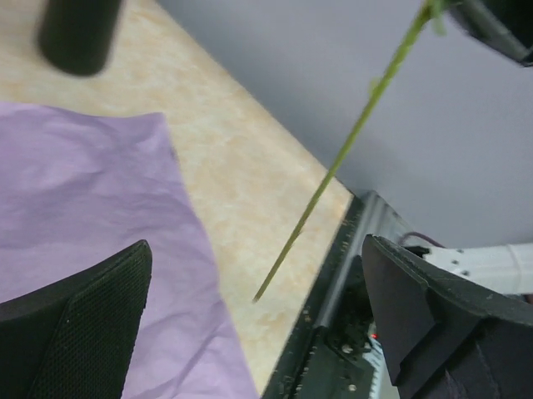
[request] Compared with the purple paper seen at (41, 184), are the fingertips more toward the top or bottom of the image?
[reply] Bottom
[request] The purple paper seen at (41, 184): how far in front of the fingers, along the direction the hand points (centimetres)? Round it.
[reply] ~18 centimetres
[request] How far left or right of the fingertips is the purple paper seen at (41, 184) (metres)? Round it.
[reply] Left: 0.24 metres
